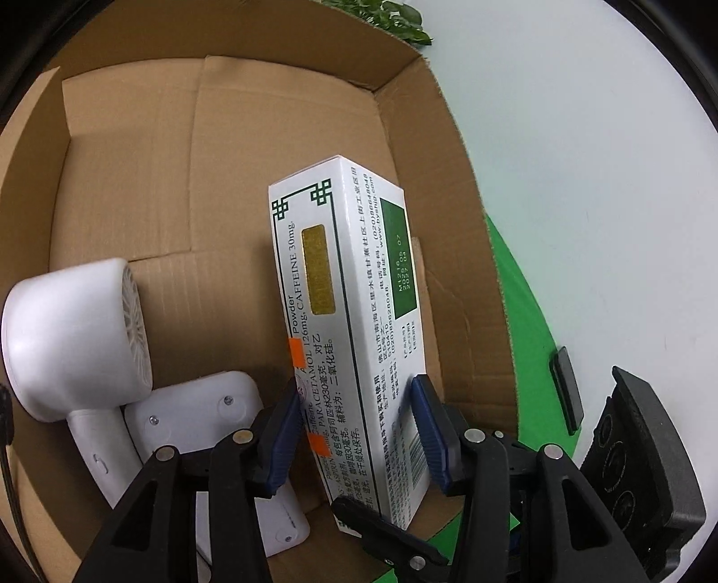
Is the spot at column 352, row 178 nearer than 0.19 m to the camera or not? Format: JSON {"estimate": true}
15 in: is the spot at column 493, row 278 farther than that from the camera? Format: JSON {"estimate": false}
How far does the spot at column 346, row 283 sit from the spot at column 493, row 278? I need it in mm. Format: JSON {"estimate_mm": 111}
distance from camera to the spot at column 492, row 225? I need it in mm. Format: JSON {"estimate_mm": 499}
